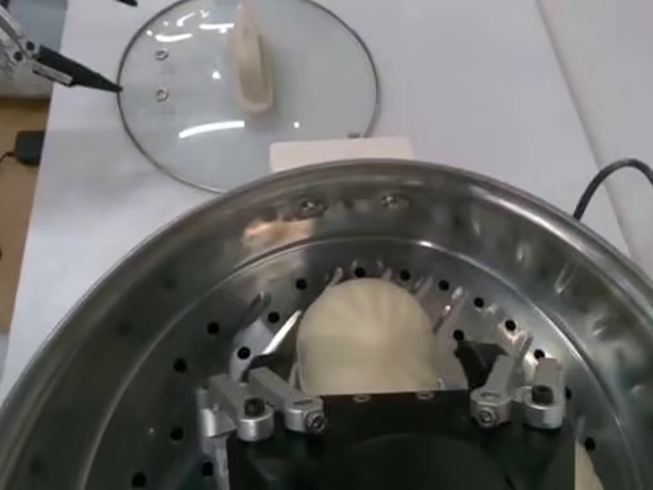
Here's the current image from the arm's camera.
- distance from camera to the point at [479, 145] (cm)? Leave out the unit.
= 48.3
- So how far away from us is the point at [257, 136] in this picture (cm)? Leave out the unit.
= 45.5
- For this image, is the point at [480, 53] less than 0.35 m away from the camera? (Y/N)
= N.
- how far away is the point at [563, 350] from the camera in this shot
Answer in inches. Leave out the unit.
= 9.5
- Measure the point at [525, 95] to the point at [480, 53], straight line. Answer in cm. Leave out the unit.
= 7.7
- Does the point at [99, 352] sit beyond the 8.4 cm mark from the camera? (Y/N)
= Y.
